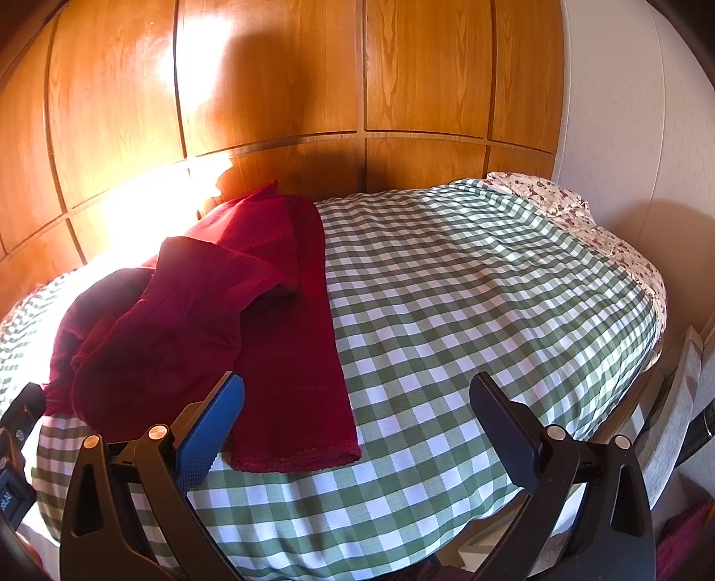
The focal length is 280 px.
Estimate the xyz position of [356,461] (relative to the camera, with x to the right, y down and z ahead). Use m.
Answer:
(-0.002, 0.115, 0.177)

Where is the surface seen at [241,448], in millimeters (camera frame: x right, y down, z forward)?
(-84, 104, 164)

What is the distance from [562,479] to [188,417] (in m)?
0.111

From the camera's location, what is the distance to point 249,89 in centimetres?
43.2

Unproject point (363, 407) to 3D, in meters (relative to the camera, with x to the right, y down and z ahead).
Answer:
(0.004, 0.084, 0.211)

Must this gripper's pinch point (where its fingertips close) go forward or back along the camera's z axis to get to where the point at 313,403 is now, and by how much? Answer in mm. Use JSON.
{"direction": "forward", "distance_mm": 66}

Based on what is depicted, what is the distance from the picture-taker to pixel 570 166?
700 millimetres

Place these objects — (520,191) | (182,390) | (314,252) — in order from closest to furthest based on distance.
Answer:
(182,390), (314,252), (520,191)

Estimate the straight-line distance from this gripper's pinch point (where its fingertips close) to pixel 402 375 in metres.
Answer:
0.115

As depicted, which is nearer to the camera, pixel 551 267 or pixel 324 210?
pixel 551 267

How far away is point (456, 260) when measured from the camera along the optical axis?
1.281ft

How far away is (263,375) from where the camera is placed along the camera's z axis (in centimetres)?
21.1

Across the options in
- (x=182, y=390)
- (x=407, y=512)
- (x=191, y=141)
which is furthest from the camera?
(x=191, y=141)

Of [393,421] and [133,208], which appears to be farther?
[133,208]

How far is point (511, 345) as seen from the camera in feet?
0.844

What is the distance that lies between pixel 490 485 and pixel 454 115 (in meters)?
0.805

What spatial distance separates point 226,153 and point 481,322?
612 millimetres

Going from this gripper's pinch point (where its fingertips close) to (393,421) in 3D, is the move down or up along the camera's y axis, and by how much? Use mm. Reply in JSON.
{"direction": "down", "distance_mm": 56}

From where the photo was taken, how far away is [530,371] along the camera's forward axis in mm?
229

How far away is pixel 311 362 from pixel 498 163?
857 millimetres

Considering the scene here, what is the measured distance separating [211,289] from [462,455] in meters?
0.256

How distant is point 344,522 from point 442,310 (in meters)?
0.235

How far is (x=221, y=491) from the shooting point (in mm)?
147

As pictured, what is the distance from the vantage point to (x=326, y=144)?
22.78 inches

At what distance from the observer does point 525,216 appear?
52.7 centimetres

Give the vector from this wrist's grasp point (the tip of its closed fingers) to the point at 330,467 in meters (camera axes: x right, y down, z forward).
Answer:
(-0.021, 0.080, 0.042)

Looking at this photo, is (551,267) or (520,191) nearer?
(551,267)
